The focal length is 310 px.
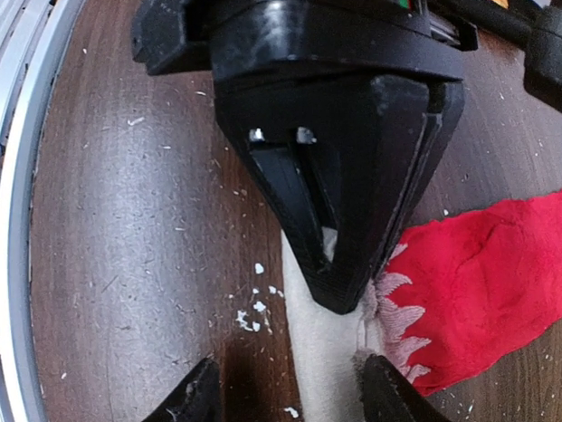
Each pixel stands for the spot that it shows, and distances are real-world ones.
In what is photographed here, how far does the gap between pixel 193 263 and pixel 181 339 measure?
0.030 meters

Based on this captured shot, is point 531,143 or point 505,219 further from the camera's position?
point 531,143

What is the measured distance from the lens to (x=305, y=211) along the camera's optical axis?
9.9cm

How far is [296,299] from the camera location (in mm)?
106

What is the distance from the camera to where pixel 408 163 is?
6.6cm

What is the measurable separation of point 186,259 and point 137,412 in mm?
69

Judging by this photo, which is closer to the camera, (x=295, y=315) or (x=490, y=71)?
(x=295, y=315)

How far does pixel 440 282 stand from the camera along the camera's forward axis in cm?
11.0

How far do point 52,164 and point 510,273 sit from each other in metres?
0.220

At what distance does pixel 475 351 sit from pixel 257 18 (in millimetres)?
142

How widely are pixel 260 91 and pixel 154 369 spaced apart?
0.107 m

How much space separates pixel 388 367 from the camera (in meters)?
0.079

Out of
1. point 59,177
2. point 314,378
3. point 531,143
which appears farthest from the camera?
point 531,143

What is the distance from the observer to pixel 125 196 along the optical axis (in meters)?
0.118

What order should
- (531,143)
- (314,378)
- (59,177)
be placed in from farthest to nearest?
(531,143) > (59,177) > (314,378)

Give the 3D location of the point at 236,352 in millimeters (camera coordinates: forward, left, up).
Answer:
(110, 17, -55)

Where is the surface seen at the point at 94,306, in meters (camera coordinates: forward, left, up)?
(0.105, 0.076, -0.039)

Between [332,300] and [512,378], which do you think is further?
[512,378]

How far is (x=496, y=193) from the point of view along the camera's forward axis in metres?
0.147

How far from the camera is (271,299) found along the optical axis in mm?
117

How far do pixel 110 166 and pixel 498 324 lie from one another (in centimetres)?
18.8

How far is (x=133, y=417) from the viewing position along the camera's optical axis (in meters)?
0.096

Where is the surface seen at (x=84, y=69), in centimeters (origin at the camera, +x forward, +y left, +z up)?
(13.0, 10.6, 7.6)
